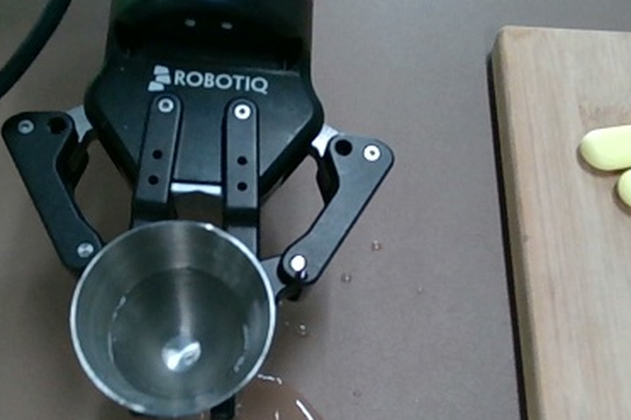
Question: How wide must the gripper open to fit around the metal cup at (172, 319) in m? Format: JSON
Answer: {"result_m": 0.045}

